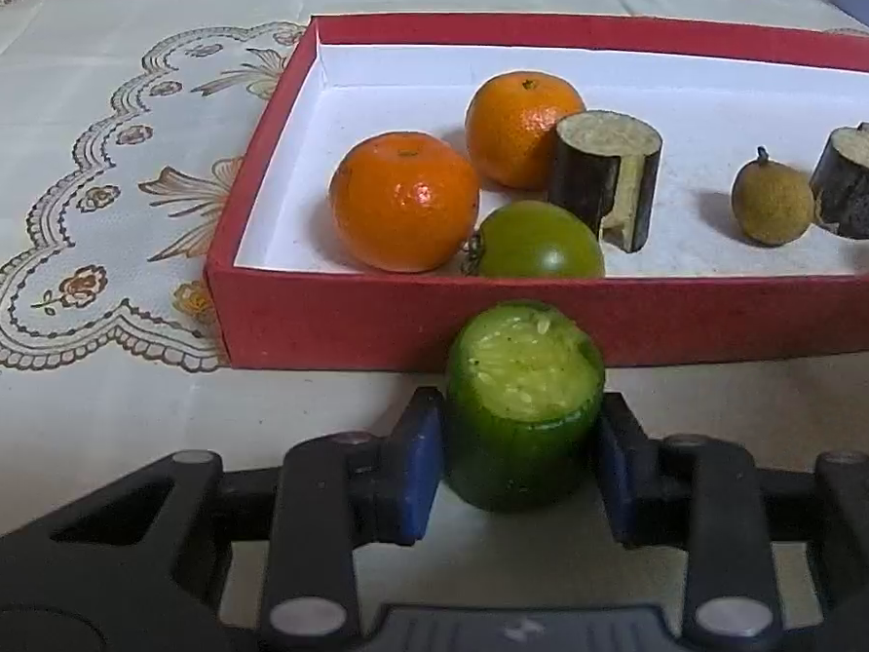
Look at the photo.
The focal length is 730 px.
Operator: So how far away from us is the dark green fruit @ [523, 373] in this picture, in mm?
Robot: Approximately 139 millimeters.
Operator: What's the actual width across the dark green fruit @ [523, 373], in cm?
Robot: Approximately 2.9 centimeters.
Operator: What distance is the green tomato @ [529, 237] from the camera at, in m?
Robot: Approximately 0.182 meters.
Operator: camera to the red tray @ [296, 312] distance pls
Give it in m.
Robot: Approximately 0.164 meters.
